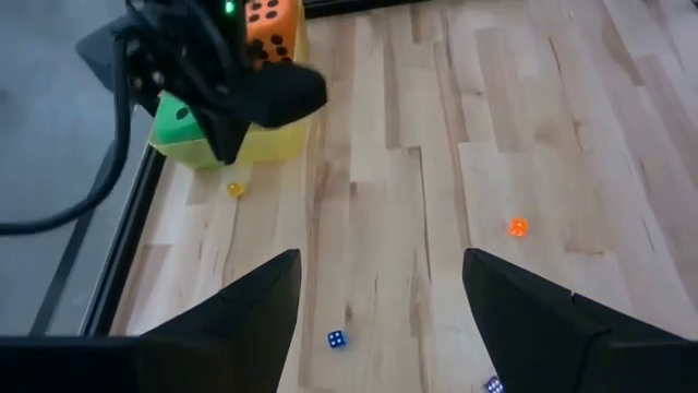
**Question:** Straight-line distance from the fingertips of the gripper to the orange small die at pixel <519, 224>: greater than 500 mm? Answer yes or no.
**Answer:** no

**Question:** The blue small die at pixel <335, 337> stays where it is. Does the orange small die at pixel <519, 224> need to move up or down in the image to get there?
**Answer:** down

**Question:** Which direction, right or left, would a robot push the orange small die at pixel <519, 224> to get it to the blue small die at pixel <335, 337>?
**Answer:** left

